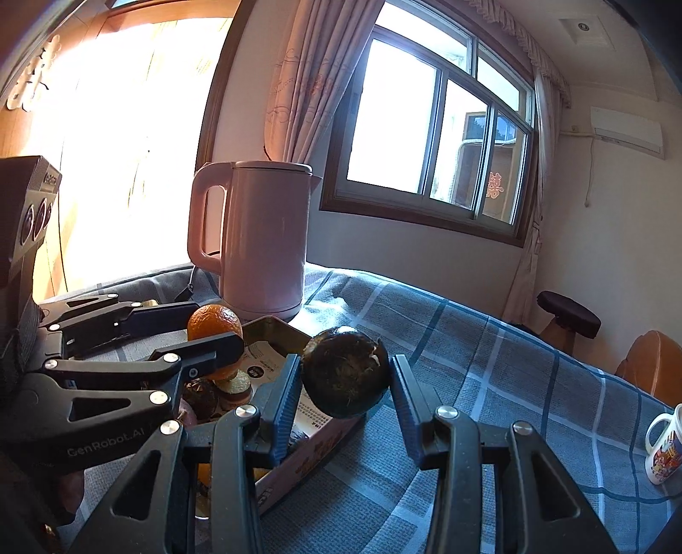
1. Depth estimate for the point at (492, 240), please. A rough figure will do. Tell me briefly.
It's 1.68 m away.
2. The point at (187, 168) or the point at (473, 332): which one is nearer the camera? Tell me briefly.
It looks like the point at (473, 332) is nearer.
3. Can you tell how far the point at (385, 133) is from the camera? A rough figure will do. Tell me briefly.
It's 1.15 m away.
